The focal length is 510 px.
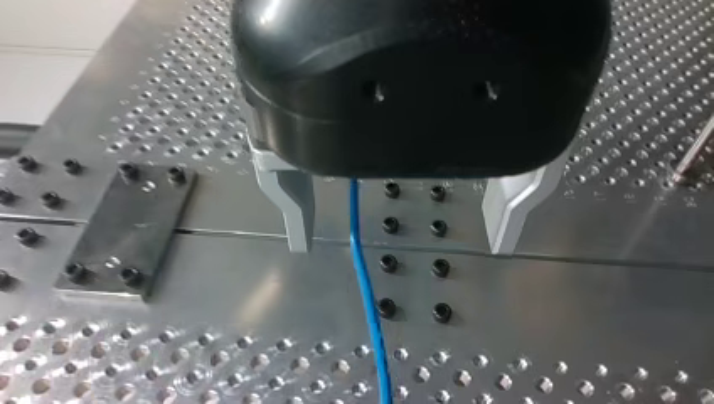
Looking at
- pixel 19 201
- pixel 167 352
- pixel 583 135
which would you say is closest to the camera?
pixel 167 352

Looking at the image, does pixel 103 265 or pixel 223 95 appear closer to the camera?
pixel 103 265

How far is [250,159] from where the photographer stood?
35.3 centimetres

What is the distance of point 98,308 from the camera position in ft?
0.894

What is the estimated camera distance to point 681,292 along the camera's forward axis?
0.291 m

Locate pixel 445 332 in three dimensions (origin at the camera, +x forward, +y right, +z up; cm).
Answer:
(27.0, 4.4, -6.0)

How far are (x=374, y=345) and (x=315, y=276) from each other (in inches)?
2.21

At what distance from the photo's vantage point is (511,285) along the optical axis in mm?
290

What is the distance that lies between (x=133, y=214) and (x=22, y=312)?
0.077 metres

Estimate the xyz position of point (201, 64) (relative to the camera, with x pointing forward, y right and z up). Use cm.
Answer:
(43.1, -13.6, 12.9)

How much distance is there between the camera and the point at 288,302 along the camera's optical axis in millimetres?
279

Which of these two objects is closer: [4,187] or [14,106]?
[4,187]

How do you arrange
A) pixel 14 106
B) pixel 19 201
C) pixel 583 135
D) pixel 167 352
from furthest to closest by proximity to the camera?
pixel 14 106, pixel 583 135, pixel 19 201, pixel 167 352

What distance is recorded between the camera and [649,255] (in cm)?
30.8

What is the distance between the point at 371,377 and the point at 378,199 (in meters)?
0.121

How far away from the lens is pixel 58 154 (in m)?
0.350

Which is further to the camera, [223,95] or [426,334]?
[223,95]

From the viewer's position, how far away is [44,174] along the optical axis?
0.337m

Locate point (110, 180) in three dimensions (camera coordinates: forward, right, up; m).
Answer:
(0.331, -0.163, 0.024)

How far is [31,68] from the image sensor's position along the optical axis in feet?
5.201

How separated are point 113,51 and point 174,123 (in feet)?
0.379

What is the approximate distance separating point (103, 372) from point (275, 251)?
106 mm
